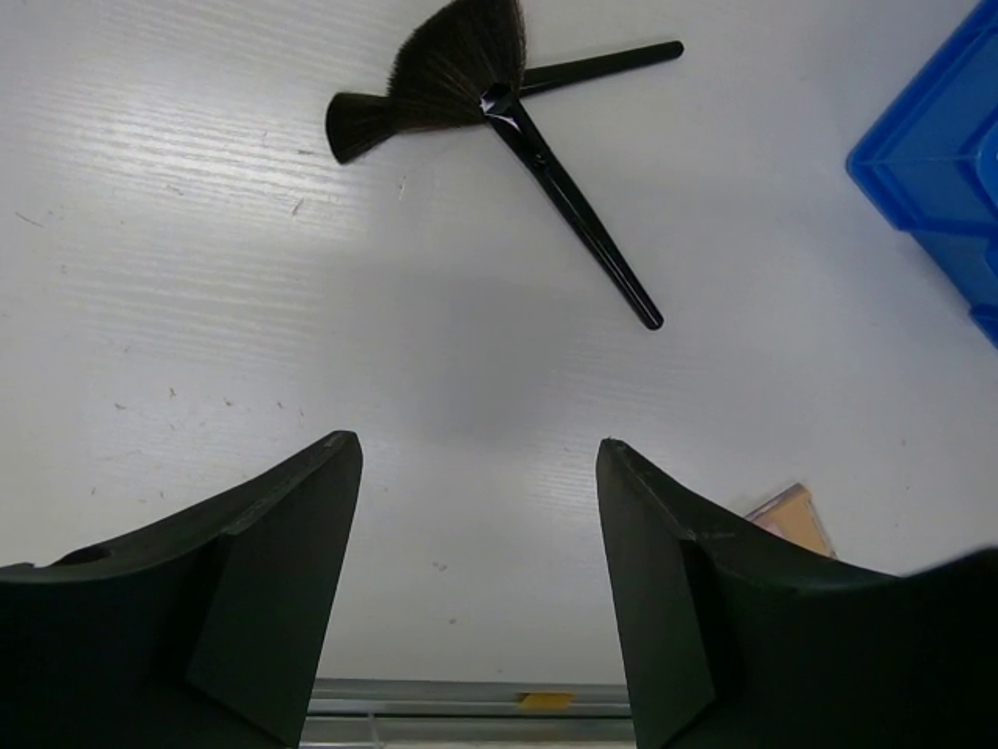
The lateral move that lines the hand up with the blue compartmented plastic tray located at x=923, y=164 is 0.20 m right.
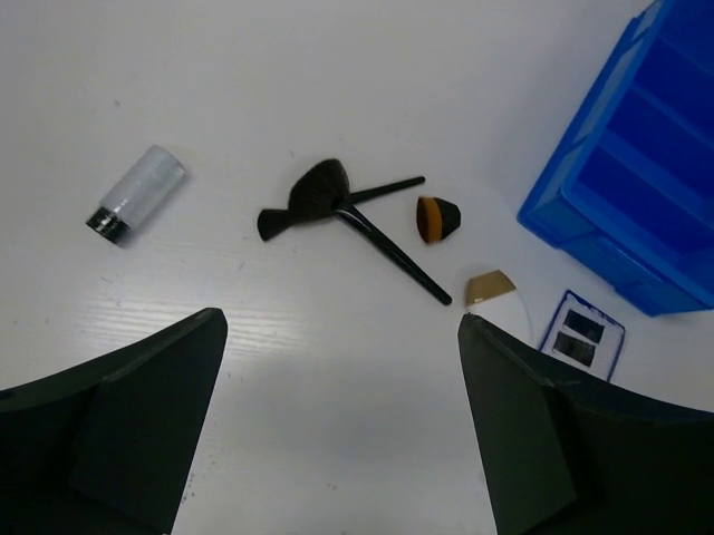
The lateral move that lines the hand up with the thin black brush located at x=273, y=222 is 0.07 m left.
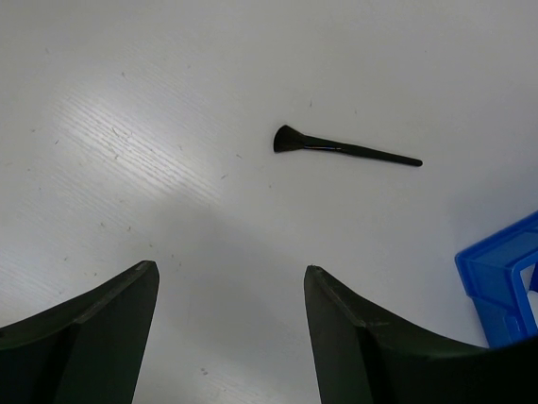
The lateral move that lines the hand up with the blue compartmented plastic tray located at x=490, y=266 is 0.26 m right.
